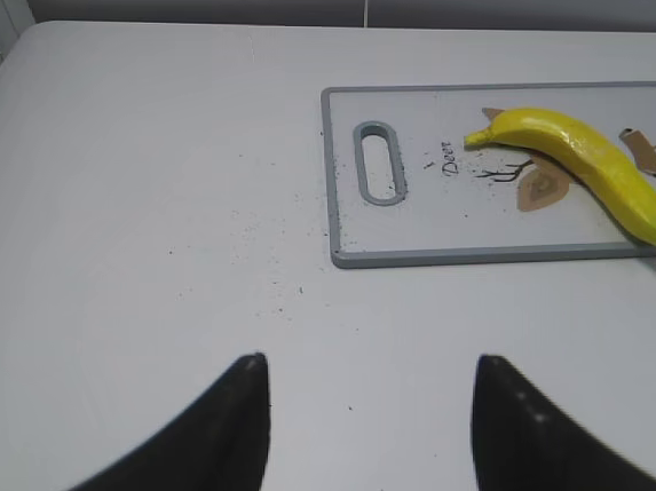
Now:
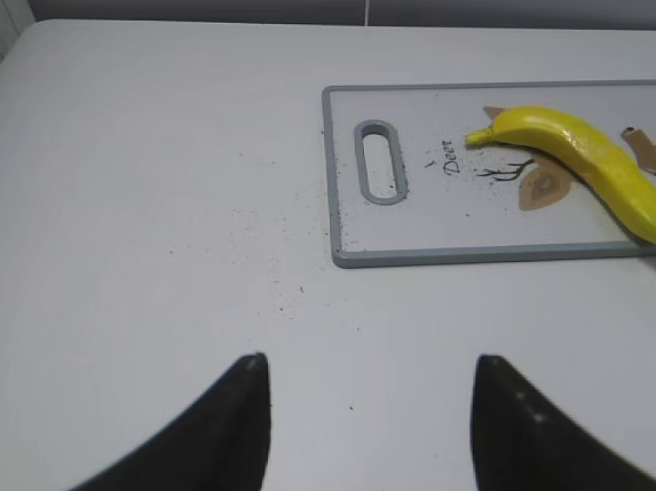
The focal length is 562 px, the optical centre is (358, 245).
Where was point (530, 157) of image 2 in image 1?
[529, 158]
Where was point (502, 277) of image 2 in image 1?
[500, 278]
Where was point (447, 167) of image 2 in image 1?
[445, 168]
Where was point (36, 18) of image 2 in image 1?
[35, 20]
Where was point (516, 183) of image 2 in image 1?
[515, 184]
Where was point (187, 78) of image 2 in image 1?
[186, 79]
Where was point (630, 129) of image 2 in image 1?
[628, 131]
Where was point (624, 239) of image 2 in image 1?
[622, 240]
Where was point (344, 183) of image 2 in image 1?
[343, 184]
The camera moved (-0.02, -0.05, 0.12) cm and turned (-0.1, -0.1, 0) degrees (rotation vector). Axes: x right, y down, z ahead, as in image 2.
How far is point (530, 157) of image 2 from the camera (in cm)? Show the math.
Same point in image 1: (529, 158)
Lens distortion: small
Corrected for the turn = (529, 158) rotated by (0.1, 0.1, 0) degrees = (530, 157)
Disparity in x = 530 - 530 = 0 px, too small to triangulate
Estimated depth: about 51.2 cm
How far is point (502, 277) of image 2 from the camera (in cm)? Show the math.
Same point in image 1: (500, 278)
Lens distortion: small
Corrected for the turn = (500, 278) rotated by (0.1, 0.1, 0) degrees = (501, 277)
Disparity in x = 501 - 502 = -1 px, too small to triangulate
Estimated depth: about 42.7 cm
